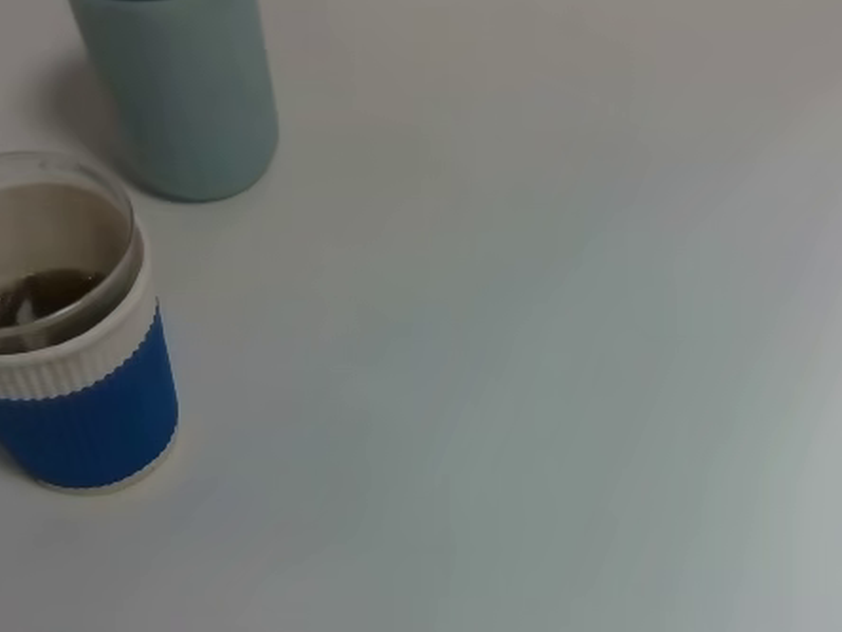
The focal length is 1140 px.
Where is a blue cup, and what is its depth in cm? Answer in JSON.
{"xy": [52, 352], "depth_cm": 31.5}
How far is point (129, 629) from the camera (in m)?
0.359
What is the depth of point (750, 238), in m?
0.478
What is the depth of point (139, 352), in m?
0.345
